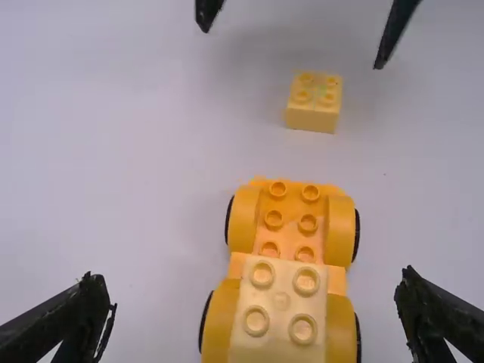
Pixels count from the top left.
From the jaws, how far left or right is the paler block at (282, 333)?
Right by 0.4in
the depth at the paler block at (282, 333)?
4.0in
